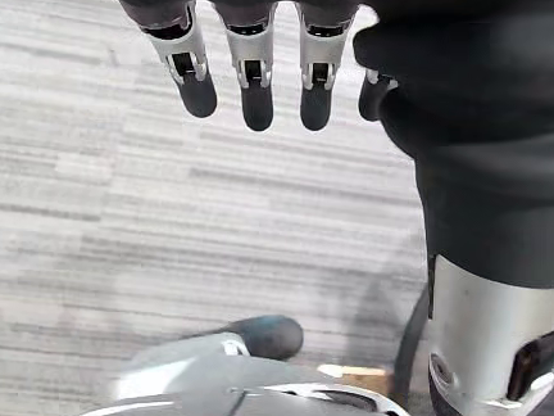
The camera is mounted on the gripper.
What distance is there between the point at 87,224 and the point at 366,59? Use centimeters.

61.5 centimeters.

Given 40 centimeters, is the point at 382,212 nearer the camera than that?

No.

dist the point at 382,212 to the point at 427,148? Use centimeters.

58.7 centimeters.

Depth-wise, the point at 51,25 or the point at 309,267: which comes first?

The point at 309,267.

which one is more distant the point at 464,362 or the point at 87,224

The point at 87,224.

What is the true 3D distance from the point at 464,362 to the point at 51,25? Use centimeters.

85.3 centimeters.

